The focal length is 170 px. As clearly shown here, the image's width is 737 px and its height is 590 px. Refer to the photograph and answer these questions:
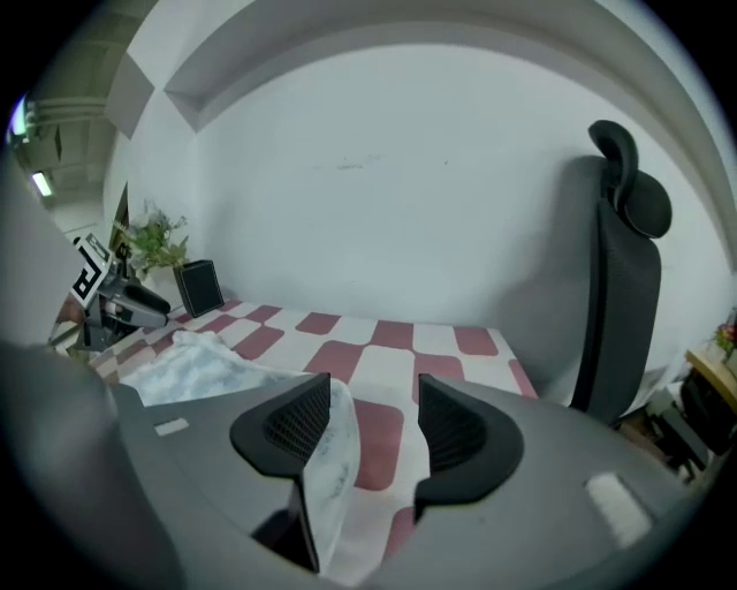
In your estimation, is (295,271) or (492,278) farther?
(295,271)

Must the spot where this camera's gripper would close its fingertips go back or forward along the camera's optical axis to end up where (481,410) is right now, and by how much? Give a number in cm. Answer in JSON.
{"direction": "back", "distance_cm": 5.5}

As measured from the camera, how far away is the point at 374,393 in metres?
0.178

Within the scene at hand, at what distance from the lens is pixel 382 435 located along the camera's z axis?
0.134 metres

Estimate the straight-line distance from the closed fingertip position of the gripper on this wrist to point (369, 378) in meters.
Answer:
0.106

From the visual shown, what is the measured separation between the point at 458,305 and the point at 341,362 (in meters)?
0.253

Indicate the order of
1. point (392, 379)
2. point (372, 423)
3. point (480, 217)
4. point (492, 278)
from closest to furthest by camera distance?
point (372, 423) < point (392, 379) < point (480, 217) < point (492, 278)

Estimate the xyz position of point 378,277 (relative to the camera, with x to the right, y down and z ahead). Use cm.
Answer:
(1.6, -2.9, 34.8)

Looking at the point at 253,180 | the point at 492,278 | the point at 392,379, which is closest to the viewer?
the point at 392,379

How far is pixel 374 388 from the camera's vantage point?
7.25 inches

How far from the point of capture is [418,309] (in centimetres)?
35.2

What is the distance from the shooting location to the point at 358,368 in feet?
0.704

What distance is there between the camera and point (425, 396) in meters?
0.088

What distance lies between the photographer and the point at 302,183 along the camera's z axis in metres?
0.312

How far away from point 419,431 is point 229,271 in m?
0.607

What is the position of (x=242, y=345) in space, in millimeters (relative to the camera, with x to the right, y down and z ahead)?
(-213, 90, 243)

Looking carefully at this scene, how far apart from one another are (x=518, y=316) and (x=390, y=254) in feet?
1.010

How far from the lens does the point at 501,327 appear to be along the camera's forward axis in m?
0.322

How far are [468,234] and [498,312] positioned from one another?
0.177 m

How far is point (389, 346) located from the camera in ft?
0.834

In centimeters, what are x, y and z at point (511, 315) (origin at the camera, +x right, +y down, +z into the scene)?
(30.1, 5.1, 30.8)

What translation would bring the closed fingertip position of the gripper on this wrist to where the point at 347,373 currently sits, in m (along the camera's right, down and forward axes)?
(-0.022, 0.051, 0.098)

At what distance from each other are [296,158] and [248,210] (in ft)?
0.605

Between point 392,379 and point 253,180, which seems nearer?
point 392,379

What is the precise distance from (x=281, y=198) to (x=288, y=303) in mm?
255

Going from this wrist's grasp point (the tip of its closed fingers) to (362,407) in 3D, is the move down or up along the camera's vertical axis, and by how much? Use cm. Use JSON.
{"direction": "down", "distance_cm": 6.9}

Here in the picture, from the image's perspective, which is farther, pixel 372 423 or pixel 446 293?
pixel 446 293
